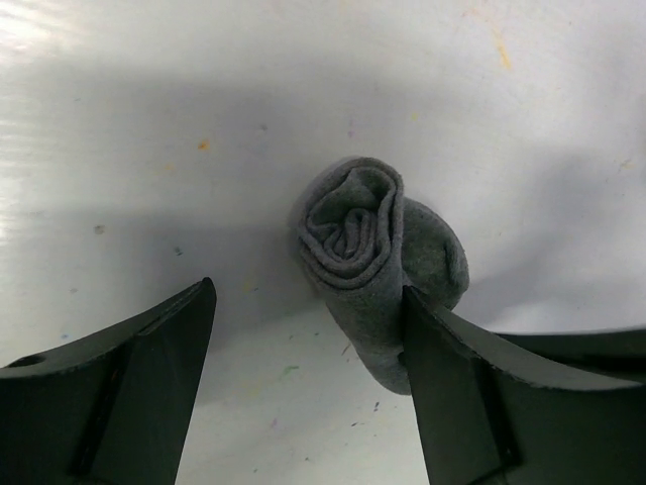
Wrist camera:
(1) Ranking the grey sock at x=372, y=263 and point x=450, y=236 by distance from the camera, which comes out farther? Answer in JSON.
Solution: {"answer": "point x=450, y=236"}
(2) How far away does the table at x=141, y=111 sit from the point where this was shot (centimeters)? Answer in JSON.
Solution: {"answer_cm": 12.3}
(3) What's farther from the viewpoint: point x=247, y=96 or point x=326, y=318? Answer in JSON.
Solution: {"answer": "point x=326, y=318"}
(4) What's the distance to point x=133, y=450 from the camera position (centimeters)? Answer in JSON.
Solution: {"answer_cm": 8.7}
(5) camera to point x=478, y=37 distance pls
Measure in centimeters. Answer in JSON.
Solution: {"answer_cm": 17.1}
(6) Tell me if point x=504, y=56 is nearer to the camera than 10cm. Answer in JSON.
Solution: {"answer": false}
